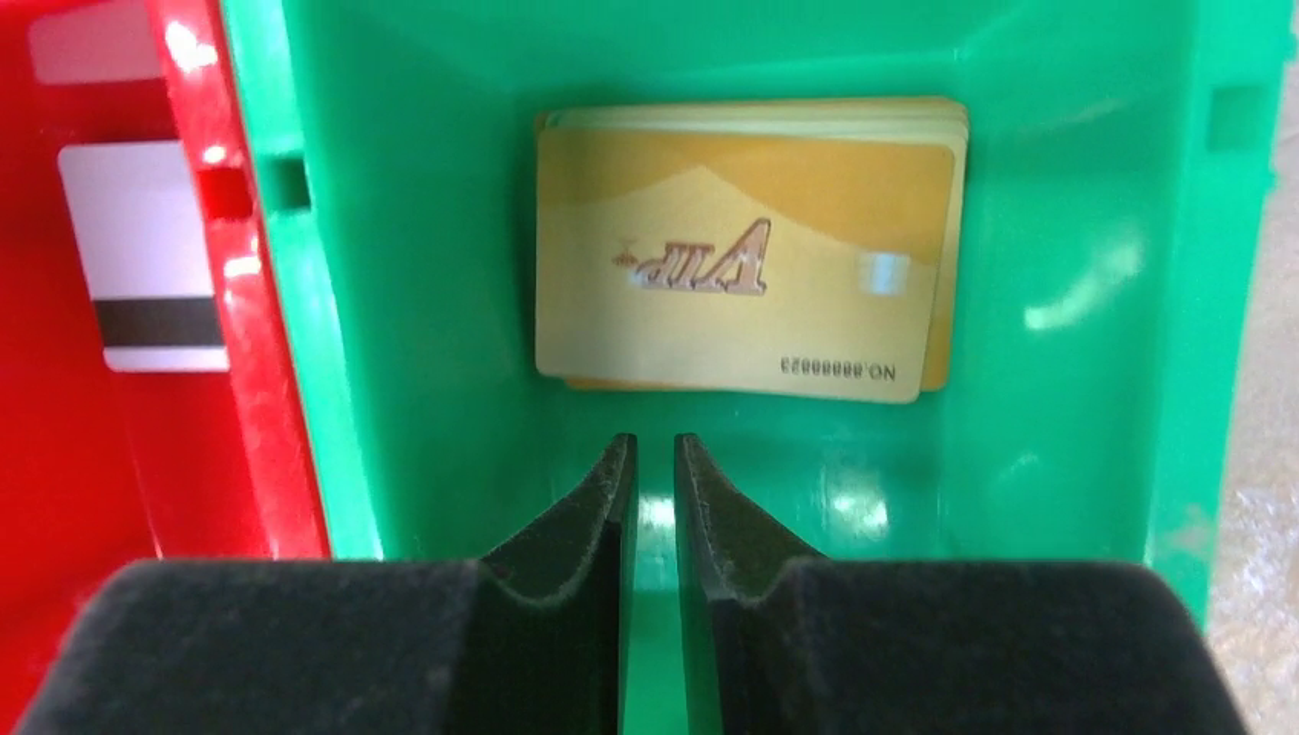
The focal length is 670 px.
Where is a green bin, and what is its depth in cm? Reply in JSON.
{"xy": [1053, 460], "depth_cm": 11.0}
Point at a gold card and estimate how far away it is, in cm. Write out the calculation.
Location: (742, 248)
Opposite edges: (538, 254), (936, 274)
Size in the image = √((936 − 538)² + (274 − 254)²) = 399 px
Physical size ≈ 8.4 cm
Depth = focal length × physical size ÷ size in the image = 670 × 8.4 ÷ 399 = 14.1 cm
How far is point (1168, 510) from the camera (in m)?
0.085
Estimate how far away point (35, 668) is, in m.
0.163
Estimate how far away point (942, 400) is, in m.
0.157
